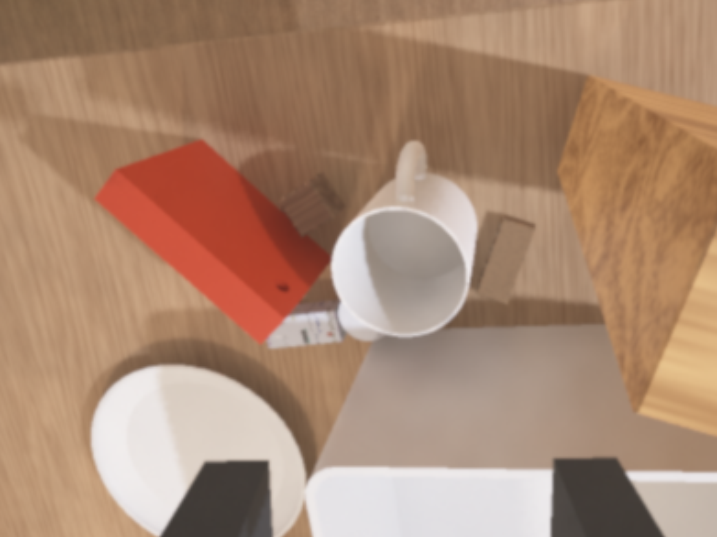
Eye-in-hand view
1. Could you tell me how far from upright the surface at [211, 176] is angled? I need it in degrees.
~0°
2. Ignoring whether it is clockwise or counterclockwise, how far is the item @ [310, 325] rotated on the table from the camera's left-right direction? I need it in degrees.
~13°
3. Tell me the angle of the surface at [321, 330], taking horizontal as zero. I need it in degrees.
~0°
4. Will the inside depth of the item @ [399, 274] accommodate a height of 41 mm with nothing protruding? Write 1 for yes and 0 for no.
1
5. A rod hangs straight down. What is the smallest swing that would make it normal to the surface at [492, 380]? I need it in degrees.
~90°
